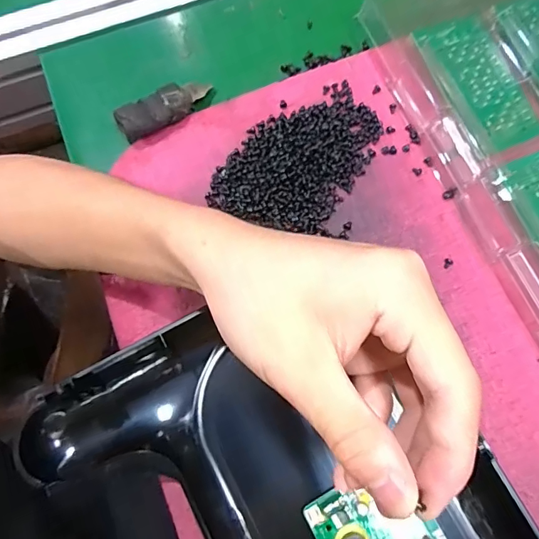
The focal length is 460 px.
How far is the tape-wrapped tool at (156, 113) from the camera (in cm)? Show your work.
Opposite edges: (118, 128), (211, 86)
True size across the view ≈ 7.1 cm
Apparent size = √((211 - 118)² + (128 - 86)²) = 102 px
Distance from the camera = focal length · true size / apparent size = 460 · 7.1 / 102 = 32.0 cm
